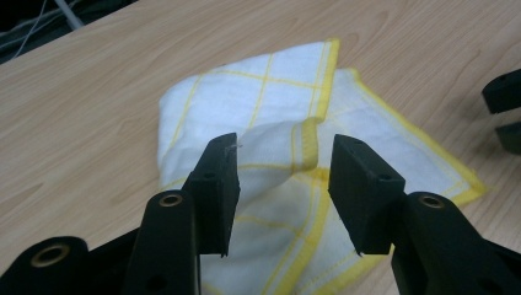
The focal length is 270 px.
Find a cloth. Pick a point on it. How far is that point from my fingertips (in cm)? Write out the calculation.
Where the fingertips would meet: pixel (284, 163), depth ≈ 11.2 cm
Cloth: pixel (279, 97), depth ≈ 17.8 cm
Ahead = object depth - fingertip depth = 17.8 - 11.2 = 6.6 cm
Right of the fingertips ≈ 0.3 cm
Down from the fingertips ≈ -4.0 cm
Distance = sqrt(ahead^2 + right^2 + down^2) = sqrt(6.6^2 + 0.3^2 + (-4.0)^2) = 7.7 cm
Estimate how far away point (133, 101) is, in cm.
23.6
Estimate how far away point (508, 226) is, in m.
0.147
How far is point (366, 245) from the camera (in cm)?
7.7
